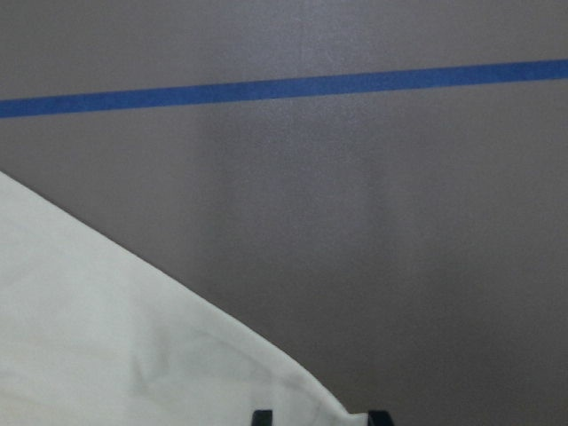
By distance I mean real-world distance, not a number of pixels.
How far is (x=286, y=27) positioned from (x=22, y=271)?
0.172 metres

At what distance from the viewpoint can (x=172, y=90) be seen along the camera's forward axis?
0.205 metres

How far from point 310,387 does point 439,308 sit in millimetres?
63

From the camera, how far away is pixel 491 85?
0.194 m

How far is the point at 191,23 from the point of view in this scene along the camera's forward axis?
21.4cm

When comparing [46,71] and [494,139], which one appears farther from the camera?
[46,71]

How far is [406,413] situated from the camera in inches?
6.41

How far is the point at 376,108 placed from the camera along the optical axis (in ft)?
0.640

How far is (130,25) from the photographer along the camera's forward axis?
217mm

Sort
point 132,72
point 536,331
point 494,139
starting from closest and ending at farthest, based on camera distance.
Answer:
point 536,331 → point 494,139 → point 132,72

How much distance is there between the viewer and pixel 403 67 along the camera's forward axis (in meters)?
0.200

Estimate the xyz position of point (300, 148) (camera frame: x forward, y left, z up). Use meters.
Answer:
(0.193, -0.007, 0.030)

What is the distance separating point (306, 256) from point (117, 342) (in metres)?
0.089

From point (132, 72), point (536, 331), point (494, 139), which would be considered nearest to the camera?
point (536, 331)

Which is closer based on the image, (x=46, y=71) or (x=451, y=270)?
(x=451, y=270)

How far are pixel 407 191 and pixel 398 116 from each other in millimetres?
37

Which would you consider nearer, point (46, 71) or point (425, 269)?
point (425, 269)

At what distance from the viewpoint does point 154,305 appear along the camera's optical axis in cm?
17.8

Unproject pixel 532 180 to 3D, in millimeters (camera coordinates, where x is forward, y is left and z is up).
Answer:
(182, -110, 14)

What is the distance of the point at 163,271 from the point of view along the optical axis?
0.602 feet

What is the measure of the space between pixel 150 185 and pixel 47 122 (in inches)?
2.60

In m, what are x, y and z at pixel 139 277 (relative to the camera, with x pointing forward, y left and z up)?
(0.182, 0.064, -0.029)

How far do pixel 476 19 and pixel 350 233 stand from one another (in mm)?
126
